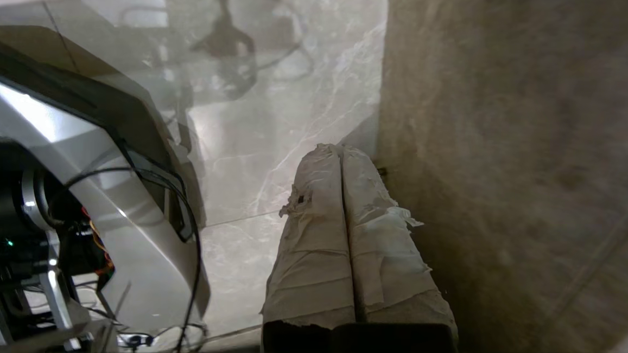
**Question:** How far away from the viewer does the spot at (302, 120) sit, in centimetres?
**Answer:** 78.6 cm

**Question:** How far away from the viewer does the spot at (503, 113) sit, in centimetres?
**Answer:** 44.9 cm

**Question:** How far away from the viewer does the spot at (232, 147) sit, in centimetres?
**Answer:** 78.8 cm

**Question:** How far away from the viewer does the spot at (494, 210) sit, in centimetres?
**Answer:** 50.1 cm

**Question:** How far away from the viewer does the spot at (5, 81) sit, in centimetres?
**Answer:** 37.0 cm

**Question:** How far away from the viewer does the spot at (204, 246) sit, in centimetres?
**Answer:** 97.7 cm

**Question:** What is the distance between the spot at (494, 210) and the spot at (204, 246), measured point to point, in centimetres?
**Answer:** 75.4 cm

